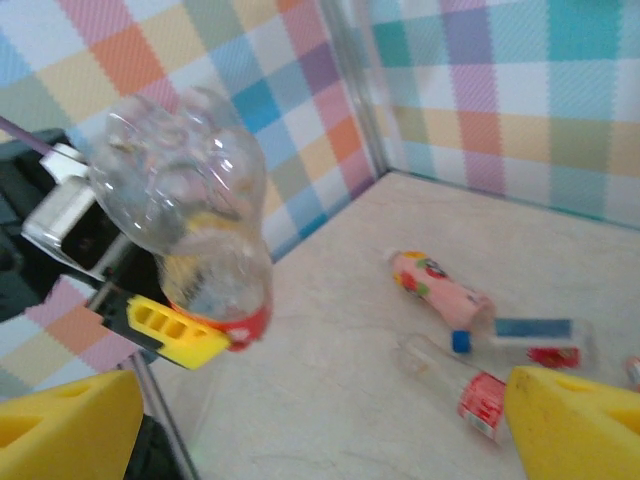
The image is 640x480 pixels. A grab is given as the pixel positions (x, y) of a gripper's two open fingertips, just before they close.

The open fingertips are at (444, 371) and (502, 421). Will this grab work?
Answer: No

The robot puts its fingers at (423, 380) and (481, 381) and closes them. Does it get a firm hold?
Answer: No

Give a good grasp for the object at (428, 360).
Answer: [[433, 400], [469, 361]]

